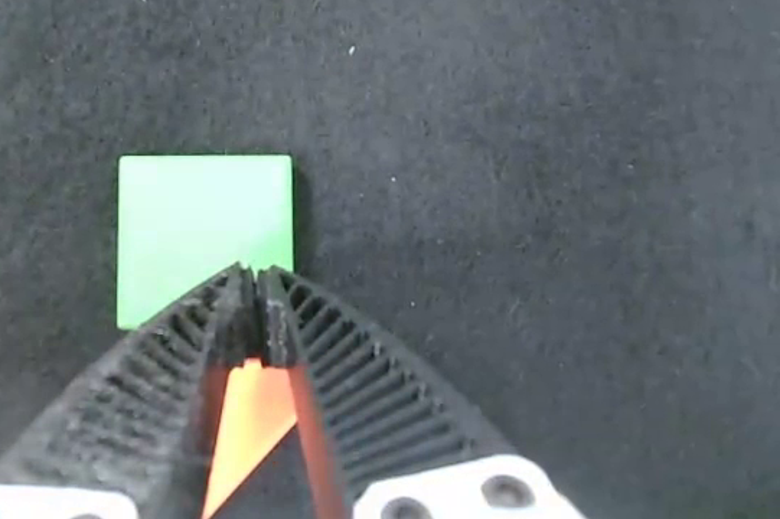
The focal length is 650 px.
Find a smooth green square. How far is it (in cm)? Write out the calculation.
Location: (198, 214)
Edge pixels: (118, 242), (293, 242)
Span in the image = 293 - 118 = 175 px
Physical span ≈ 3.6 cm
Depth = focal length · physical span / span in the image = 650 · 3.6 / 175 = 13.4 cm
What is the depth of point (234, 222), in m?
0.14
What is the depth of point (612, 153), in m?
0.15
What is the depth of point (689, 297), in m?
0.15
